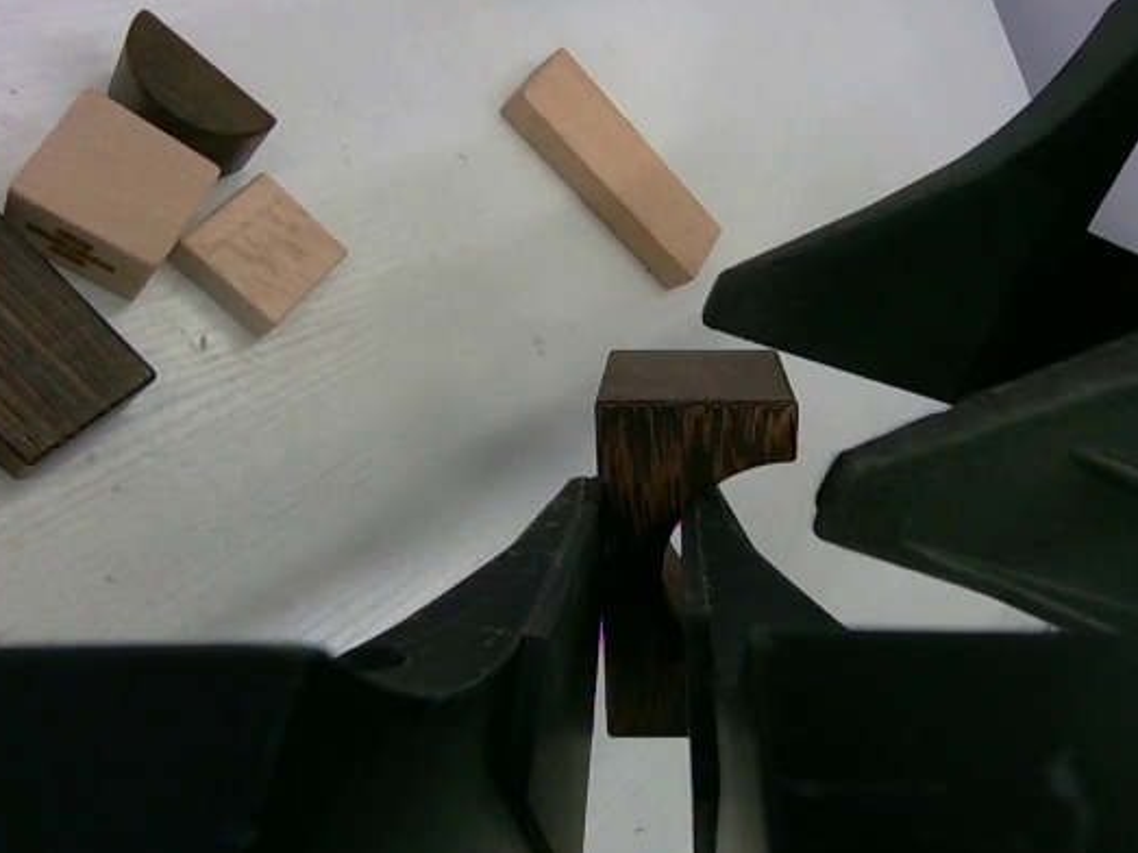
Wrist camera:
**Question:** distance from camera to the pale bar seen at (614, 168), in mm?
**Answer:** approximately 312 mm

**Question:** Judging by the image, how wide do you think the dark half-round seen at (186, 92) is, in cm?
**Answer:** approximately 2.0 cm

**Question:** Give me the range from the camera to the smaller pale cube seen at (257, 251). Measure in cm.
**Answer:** approximately 21.5 cm

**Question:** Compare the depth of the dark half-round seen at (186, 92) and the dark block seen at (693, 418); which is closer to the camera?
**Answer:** the dark block

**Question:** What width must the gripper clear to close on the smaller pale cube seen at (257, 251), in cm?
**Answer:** approximately 3.2 cm

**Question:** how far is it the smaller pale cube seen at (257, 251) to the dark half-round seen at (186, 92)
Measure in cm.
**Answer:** approximately 4.0 cm

